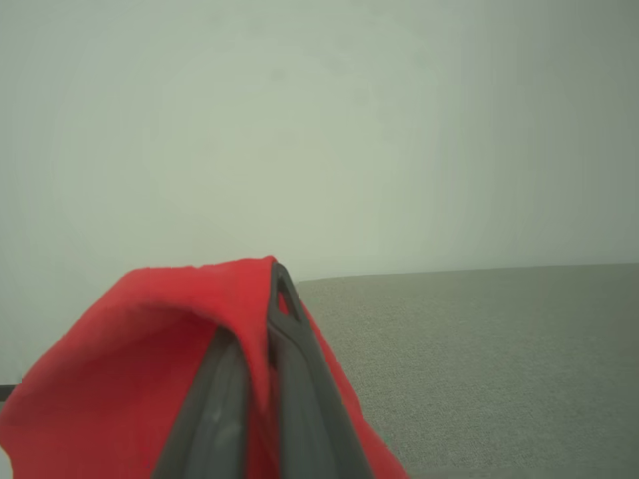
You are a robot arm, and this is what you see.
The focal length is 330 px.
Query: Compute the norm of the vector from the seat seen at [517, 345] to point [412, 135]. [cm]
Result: 37.0 centimeters
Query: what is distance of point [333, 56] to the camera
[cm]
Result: 53.8 centimeters
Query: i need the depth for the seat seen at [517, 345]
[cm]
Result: 41.5 centimeters
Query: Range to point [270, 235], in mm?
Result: 633 millimeters
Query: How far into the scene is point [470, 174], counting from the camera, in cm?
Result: 64.4 centimeters
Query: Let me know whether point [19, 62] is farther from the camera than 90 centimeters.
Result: No
